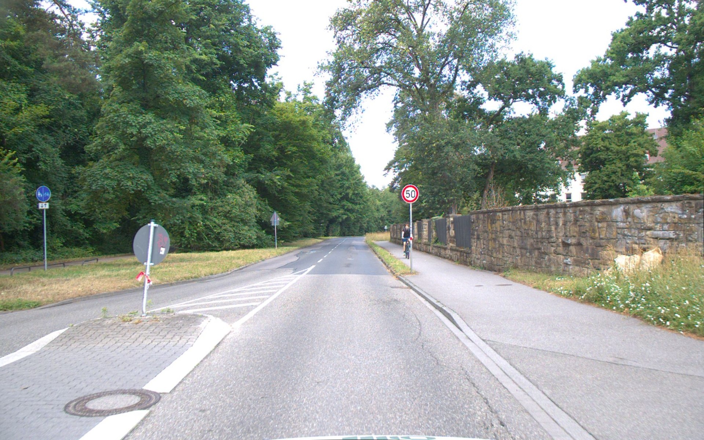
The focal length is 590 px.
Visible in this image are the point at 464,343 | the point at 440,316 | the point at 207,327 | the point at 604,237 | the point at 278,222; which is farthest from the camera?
the point at 278,222

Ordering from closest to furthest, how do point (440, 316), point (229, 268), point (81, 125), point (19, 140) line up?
point (440, 316), point (229, 268), point (19, 140), point (81, 125)

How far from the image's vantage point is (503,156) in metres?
53.9

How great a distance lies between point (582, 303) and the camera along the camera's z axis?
10418mm

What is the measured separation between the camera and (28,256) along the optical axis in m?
33.4

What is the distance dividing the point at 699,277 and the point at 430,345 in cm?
383

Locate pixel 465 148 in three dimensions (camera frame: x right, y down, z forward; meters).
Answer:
(8.05, -4.86, 44.43)

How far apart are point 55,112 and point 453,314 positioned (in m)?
31.1

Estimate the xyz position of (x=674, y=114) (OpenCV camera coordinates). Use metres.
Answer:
(29.57, -9.10, 55.38)

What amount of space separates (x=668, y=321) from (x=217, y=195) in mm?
36575

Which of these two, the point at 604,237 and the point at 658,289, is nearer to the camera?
the point at 658,289

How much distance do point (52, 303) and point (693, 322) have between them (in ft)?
43.7

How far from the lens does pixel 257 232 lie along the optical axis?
4850 cm

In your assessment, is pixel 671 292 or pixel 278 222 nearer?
pixel 671 292

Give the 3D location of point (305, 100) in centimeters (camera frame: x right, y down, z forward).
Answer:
(-653, -1373, 7378)

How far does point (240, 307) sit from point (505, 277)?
8.25 meters

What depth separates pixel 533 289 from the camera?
13.1m

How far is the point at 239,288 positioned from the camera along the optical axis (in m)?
15.6

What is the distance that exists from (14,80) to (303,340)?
29.2m

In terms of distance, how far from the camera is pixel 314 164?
2225 inches

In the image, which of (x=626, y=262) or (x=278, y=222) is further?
(x=278, y=222)

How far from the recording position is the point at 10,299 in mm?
14031

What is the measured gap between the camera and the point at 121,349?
7.16 m
